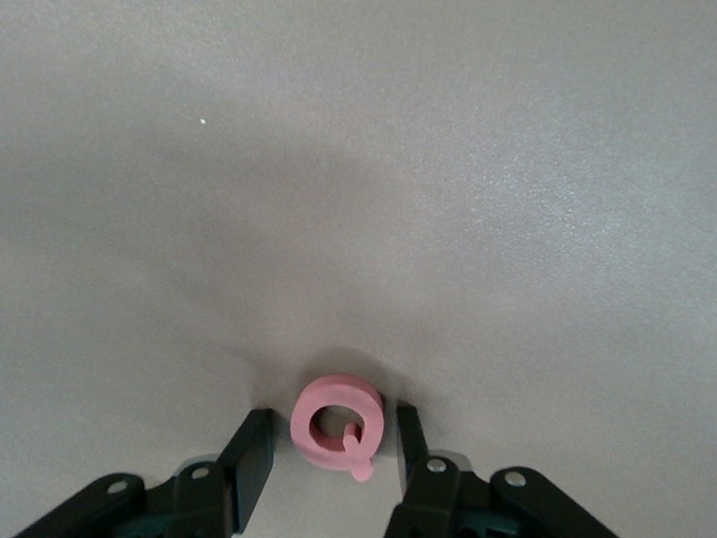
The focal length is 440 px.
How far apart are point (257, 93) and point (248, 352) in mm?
84

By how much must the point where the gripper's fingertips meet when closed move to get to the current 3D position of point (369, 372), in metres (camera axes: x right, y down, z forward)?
(0.014, -0.025, -0.014)

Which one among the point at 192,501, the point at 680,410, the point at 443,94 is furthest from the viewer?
the point at 680,410

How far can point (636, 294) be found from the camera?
0.146m

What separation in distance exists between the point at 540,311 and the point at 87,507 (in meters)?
0.139

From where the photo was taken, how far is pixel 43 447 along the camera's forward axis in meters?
0.154

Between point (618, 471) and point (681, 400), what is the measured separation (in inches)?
1.35

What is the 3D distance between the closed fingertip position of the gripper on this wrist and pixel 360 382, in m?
0.029

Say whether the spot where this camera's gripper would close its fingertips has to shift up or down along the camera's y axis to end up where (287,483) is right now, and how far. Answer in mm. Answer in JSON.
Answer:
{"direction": "down", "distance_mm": 18}

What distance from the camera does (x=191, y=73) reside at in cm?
13.1

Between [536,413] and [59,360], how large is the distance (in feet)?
0.549

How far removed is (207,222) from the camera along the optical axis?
139 mm

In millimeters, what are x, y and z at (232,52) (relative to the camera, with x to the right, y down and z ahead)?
(-39, -66, 130)

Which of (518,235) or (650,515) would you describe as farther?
(650,515)

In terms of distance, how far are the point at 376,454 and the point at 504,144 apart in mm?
115

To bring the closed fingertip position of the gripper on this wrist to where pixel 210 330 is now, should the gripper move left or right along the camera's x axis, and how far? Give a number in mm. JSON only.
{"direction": "left", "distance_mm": 40}

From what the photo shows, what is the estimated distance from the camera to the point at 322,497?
160 mm

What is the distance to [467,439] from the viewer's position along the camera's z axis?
0.156 metres

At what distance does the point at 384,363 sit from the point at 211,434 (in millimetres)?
67

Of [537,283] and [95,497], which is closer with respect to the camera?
[95,497]

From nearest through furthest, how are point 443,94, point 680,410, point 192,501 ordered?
point 192,501
point 443,94
point 680,410

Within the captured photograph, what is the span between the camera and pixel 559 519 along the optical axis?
0.301 feet

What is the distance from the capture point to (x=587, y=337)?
0.487ft

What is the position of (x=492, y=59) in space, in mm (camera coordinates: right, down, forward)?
(40, -64, 131)

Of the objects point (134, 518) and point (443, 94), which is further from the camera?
point (443, 94)

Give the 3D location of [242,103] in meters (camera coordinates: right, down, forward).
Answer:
(-0.036, -0.051, 0.132)

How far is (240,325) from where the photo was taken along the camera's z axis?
0.480ft
